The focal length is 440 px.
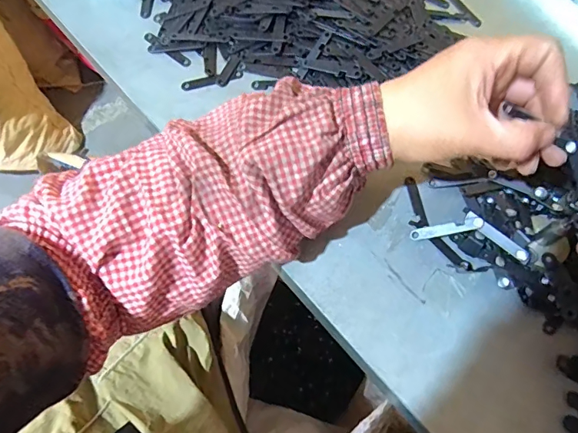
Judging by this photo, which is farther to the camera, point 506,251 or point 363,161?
point 506,251

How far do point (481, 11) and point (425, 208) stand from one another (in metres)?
0.227

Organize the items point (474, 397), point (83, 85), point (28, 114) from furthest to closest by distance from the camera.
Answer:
point (83, 85) > point (28, 114) > point (474, 397)

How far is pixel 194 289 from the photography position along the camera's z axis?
11.40 inches

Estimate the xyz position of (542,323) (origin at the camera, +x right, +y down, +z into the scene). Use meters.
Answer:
(0.181, 0.077, 0.302)

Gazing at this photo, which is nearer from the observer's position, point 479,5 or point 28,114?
point 479,5

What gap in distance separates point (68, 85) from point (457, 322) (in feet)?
4.543

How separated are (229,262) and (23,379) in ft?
0.402

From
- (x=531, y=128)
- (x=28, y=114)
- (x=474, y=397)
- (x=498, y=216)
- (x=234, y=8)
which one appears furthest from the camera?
(x=28, y=114)

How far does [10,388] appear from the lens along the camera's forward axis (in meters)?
0.216

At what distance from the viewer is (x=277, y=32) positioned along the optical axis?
15.27 inches

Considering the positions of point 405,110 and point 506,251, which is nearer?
point 405,110

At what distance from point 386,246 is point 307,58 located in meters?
0.178

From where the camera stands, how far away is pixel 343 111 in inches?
10.27

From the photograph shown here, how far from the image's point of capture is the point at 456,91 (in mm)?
241

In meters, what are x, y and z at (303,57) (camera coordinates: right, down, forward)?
(0.013, -0.140, 0.383)

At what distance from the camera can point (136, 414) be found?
0.464 m

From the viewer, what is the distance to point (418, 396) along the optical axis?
281mm

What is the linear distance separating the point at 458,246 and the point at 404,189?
6.0 centimetres

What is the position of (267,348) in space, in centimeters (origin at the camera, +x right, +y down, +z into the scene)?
(-4.4, 28.3, 94.5)

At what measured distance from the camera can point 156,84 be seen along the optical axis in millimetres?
381

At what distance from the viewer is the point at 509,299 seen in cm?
30.6

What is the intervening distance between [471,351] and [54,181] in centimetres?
29.4
